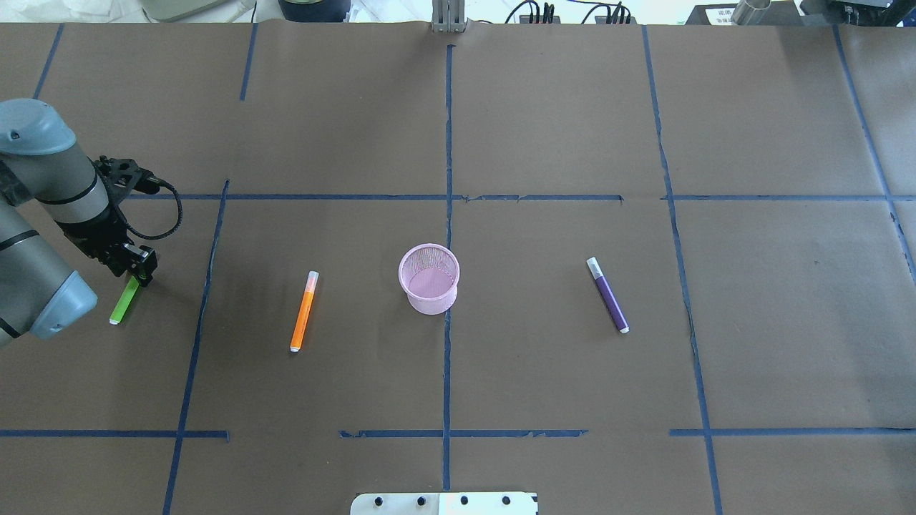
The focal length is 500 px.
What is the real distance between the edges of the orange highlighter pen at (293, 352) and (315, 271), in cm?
13.6
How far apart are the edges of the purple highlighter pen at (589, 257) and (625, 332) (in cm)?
13.6
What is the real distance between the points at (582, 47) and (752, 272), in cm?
54.7
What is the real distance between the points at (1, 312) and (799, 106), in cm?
128.9
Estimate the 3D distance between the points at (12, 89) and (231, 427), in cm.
81.1
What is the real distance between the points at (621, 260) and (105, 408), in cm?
85.2
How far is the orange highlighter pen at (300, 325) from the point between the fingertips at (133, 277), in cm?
29.8
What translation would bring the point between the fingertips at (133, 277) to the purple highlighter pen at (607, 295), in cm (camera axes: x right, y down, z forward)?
78.5, 2.9, -0.5
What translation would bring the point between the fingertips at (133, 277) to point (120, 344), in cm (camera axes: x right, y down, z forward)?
0.1, 10.6, -3.3
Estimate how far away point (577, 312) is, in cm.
82.5
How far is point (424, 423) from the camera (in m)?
0.763
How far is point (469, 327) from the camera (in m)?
0.818
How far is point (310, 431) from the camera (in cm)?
75.8
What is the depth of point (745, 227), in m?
0.886
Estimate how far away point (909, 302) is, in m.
0.835
